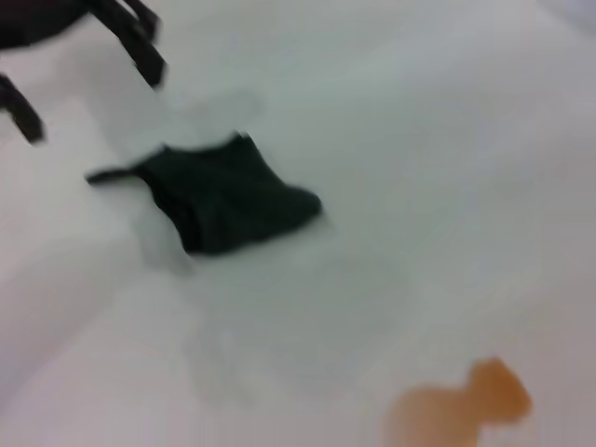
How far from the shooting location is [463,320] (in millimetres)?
332

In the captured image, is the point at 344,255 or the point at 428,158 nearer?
the point at 344,255

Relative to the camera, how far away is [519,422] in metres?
0.291

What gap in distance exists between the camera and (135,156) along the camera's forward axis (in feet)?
1.510

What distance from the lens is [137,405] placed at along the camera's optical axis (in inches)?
12.39

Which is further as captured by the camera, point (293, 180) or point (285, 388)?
point (293, 180)

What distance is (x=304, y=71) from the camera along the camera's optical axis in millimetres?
520

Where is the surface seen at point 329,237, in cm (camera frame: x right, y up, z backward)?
(1.7, -0.9, -38.4)

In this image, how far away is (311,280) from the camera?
1.185ft

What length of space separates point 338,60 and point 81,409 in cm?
36.7

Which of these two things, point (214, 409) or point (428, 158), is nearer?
point (214, 409)

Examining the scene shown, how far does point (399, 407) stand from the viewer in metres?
0.301

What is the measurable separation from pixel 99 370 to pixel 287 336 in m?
0.111

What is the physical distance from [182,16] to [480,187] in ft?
1.244

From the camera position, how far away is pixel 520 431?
28.8 centimetres

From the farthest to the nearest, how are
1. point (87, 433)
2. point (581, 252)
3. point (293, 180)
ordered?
1. point (293, 180)
2. point (581, 252)
3. point (87, 433)

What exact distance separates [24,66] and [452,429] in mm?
517

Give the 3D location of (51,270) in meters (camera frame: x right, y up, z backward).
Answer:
(-0.172, -0.031, -0.387)

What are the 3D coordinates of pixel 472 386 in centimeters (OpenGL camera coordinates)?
(9.1, -8.7, -30.5)

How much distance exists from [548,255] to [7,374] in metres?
0.337

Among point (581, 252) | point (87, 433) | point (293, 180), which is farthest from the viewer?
point (293, 180)

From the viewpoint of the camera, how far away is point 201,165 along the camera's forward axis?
1.333 ft

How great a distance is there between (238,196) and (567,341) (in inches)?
8.76
